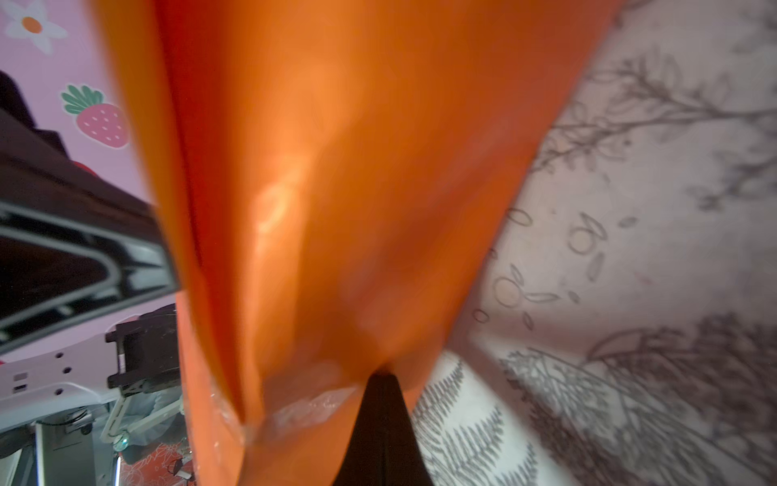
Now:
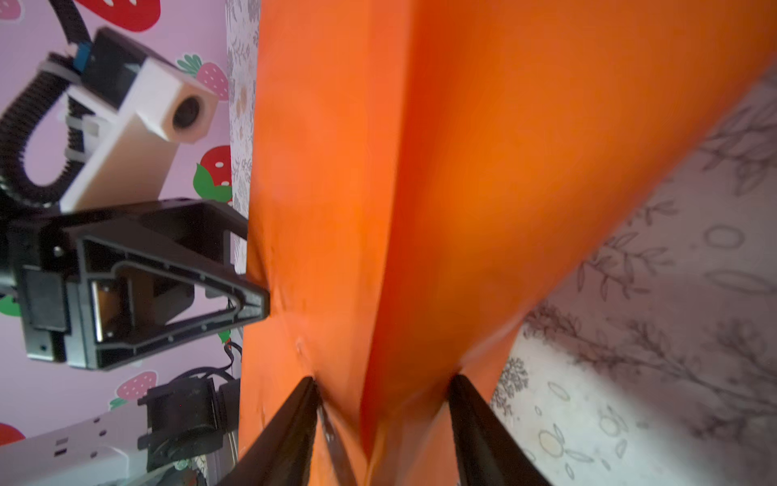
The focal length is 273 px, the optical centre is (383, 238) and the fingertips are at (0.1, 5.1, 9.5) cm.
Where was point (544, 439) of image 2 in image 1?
[499, 289]
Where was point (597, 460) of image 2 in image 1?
[563, 295]
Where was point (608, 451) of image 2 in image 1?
[577, 278]
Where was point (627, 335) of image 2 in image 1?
[614, 90]
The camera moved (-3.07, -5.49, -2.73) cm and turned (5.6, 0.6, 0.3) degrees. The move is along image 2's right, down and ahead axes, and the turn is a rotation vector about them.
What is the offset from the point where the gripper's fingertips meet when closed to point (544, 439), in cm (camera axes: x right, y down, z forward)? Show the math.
Match in image 1: (499, 289)
Lens distortion: small, but non-square pixels can throw off triangulation
Depth: about 11.4 cm
Right of the camera: about 6.7 cm
Down from the camera: about 7.9 cm
From the fingertips = (right, down, depth) - fingertips = (6.7, 7.9, 11.4) - (0.1, 5.1, 9.5) = (6.6, 2.8, 1.9) cm
Would closing now pinch that exact spot? no
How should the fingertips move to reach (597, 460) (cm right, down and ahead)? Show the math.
Match in image 1: (563, 295)
Lens distortion: small, but non-square pixels can throw off triangulation
Depth: about 10.0 cm
Right of the camera: about 7.9 cm
Down from the camera: about 7.6 cm
From the fingertips = (right, down, depth) - fingertips = (7.9, 7.6, 10.0) - (0.1, 5.1, 9.5) = (7.8, 2.5, 0.5) cm
Would closing now pinch that exact spot? no
